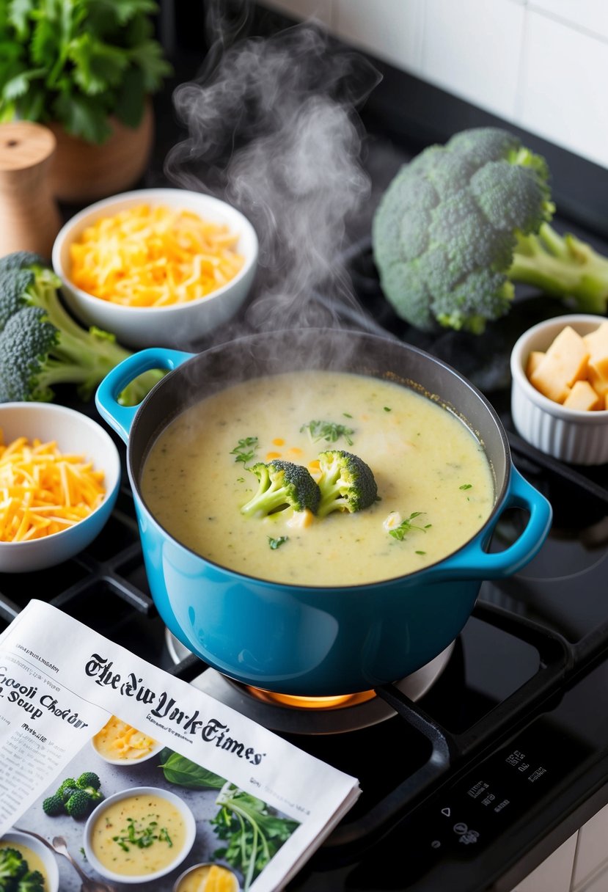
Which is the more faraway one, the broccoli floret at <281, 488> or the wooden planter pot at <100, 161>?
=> wooden planter pot
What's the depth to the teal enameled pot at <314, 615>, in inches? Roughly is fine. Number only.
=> 35
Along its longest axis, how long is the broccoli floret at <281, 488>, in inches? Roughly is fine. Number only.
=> 2
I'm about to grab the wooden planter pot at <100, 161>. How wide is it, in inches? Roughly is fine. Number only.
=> 4
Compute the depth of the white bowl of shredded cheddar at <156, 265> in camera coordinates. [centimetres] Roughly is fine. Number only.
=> 122
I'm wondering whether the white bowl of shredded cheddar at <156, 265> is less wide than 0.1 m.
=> no
